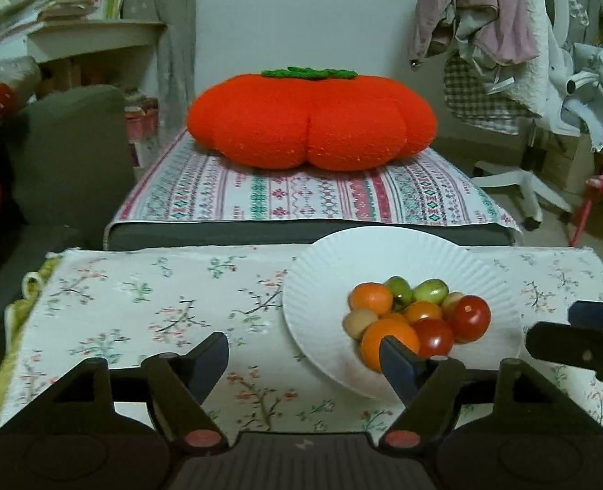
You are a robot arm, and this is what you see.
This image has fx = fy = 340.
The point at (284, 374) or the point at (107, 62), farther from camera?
the point at (107, 62)
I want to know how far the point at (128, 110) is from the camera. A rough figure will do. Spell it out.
one hundred thirty-seven centimetres
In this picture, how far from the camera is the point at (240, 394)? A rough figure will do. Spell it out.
twenty-three centimetres
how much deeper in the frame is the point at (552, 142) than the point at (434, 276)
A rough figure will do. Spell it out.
one hundred twenty-seven centimetres
